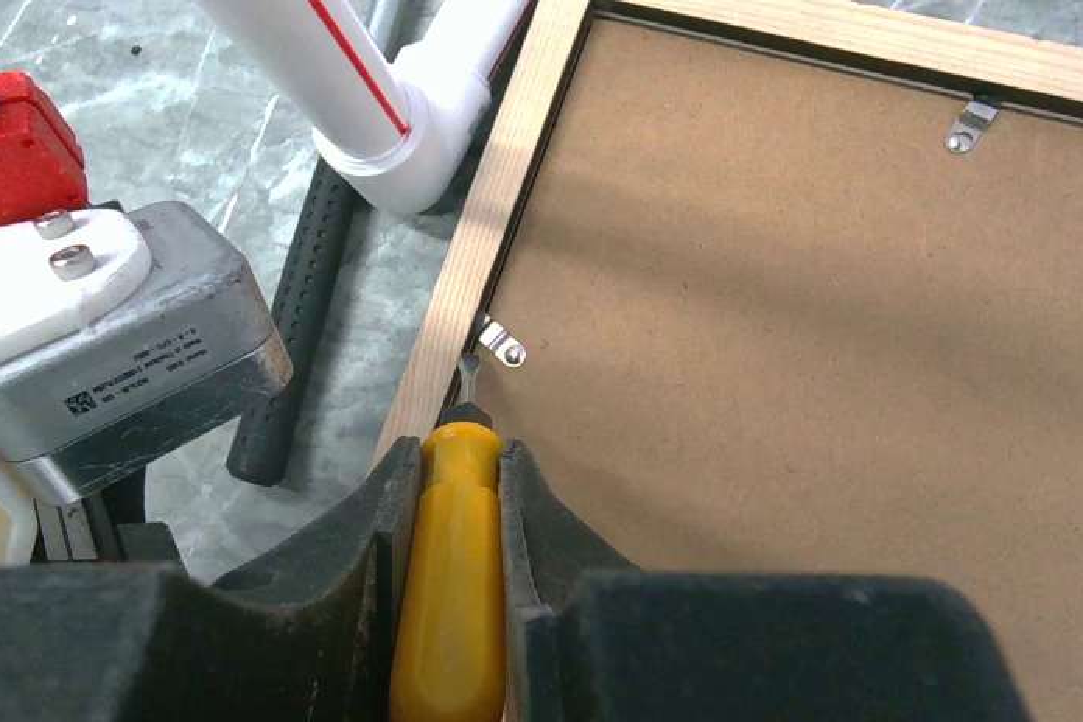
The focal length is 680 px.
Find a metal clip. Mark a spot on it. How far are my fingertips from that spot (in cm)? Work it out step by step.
Where the fingertips would meet: pixel (464, 455), depth ≈ 14.9 cm
Metal clip: pixel (979, 112), depth ≈ 19.0 cm
Ahead = object depth - fingertip depth = 19.0 - 14.9 = 4.1 cm
Right of the fingertips ≈ 14.5 cm
Down from the fingertips ≈ -9.2 cm
Total distance = √(ahead² + right² + down²) = √(4.1² + 14.5² + (-9.2)²) = 17.7 cm
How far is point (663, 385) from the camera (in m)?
0.201
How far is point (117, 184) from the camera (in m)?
0.257
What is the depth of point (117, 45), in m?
0.265
